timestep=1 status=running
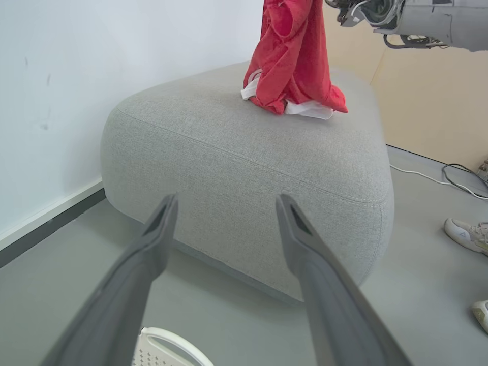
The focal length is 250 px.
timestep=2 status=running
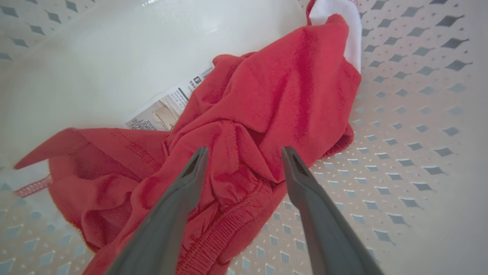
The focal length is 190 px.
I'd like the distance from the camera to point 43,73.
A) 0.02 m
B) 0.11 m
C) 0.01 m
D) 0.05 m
B

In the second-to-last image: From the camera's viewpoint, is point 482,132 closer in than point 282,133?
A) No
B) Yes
A

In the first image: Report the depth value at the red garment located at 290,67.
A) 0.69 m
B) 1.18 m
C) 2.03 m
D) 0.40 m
D

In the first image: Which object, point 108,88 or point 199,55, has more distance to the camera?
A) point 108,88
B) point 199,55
B

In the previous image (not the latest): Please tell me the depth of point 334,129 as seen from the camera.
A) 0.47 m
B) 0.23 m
A

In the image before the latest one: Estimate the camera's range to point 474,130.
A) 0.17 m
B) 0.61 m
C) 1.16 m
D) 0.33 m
C

